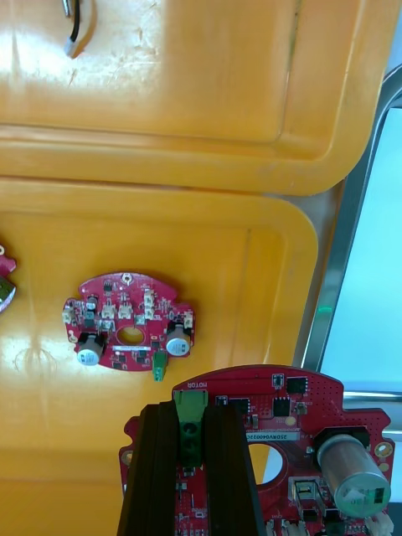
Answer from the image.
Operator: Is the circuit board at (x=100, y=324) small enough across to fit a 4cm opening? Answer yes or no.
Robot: no
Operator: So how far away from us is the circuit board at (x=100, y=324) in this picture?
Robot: 22.9cm
